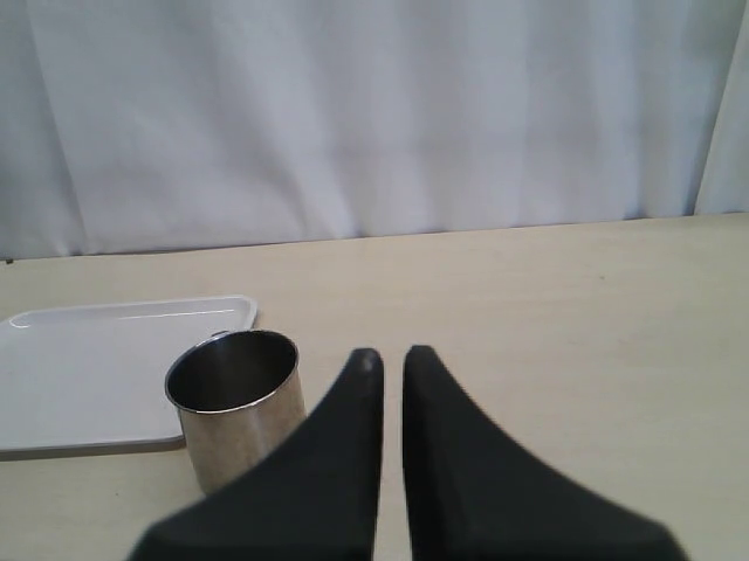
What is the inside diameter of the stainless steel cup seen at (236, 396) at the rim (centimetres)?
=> 7.4 centimetres
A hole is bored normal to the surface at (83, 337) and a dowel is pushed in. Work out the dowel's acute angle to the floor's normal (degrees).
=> 1°
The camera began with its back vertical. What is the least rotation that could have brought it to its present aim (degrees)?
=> 28°
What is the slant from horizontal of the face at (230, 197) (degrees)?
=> 89°
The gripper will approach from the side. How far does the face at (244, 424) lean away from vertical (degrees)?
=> 2°
